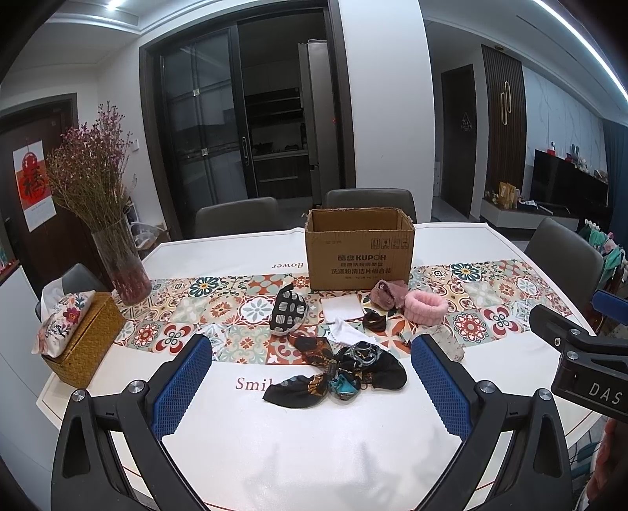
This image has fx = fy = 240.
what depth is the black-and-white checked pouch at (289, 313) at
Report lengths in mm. about 451 millimeters
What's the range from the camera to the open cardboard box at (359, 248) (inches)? about 19.0 inches
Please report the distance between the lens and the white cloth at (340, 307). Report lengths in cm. about 49.5 centimeters
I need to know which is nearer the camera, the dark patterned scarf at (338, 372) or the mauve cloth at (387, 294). the dark patterned scarf
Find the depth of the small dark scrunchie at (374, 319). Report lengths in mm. about 460 millimeters
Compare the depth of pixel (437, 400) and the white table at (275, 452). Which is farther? the white table at (275, 452)
